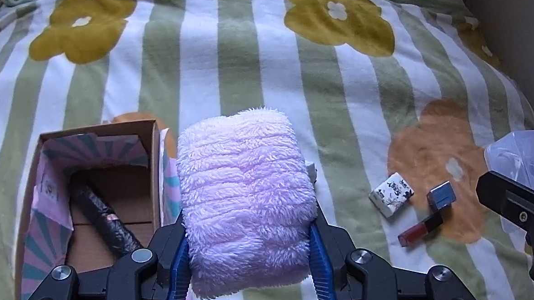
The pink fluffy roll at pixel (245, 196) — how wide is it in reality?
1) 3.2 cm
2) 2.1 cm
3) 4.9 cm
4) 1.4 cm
3

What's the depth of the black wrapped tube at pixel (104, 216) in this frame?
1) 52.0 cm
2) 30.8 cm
2

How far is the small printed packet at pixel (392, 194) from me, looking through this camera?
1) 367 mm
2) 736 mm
1

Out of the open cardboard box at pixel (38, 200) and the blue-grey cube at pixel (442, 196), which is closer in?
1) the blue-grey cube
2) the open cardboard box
2

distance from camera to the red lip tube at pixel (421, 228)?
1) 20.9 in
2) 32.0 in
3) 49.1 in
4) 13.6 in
4

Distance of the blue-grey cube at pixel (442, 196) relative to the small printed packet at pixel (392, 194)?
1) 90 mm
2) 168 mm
1

